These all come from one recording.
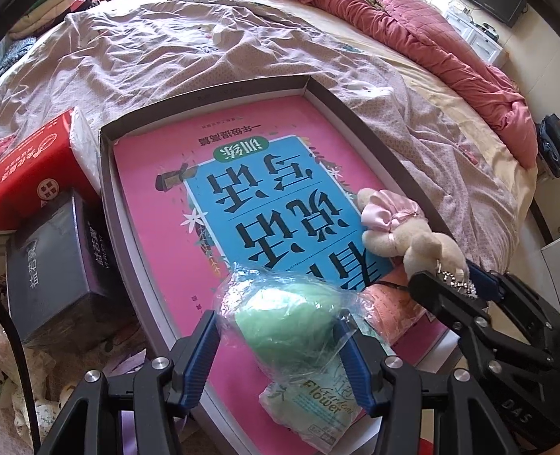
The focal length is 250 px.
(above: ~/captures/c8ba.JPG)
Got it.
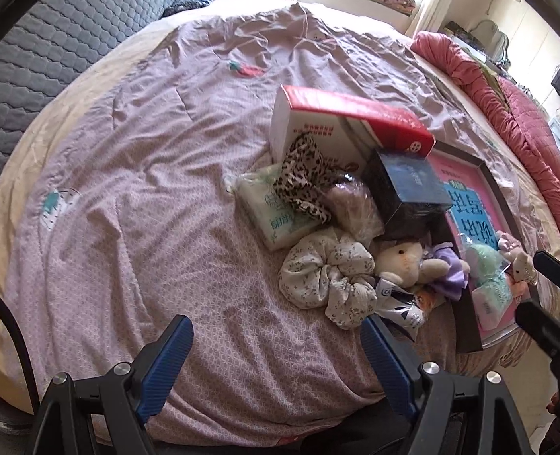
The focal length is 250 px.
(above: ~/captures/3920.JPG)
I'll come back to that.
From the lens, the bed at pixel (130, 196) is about 0.21 meters away.
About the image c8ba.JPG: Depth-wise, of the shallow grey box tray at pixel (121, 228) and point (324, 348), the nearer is point (324, 348).
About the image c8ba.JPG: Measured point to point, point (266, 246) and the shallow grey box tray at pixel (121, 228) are 0.10 meters apart.
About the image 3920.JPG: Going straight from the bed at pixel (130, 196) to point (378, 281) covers 0.24 meters.
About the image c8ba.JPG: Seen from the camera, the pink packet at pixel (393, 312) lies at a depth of 0.15 meters.
